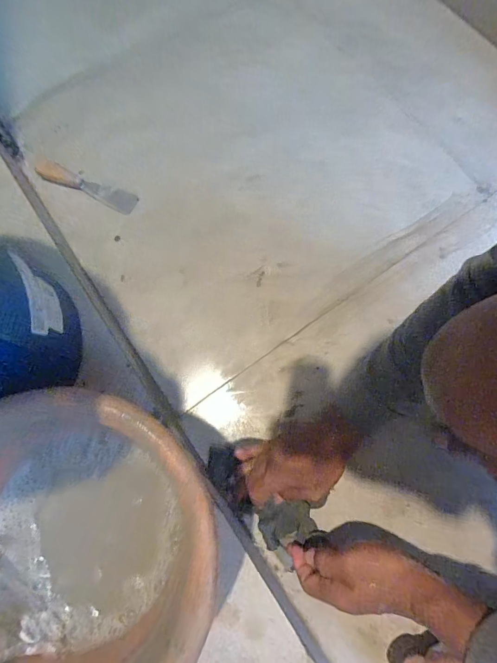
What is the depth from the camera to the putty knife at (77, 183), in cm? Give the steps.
Opposite edges: (36, 163), (135, 207)
Real span parallel to the image plane: about 17.5 cm
Apparent span = sqrt((135 - 36)^2 + (207 - 163)^2) = 108 px
Focal length: about 340 px
Distance from the camera = focal length * real span / apparent span = 340 * 17.5 / 108 = 55.1 cm
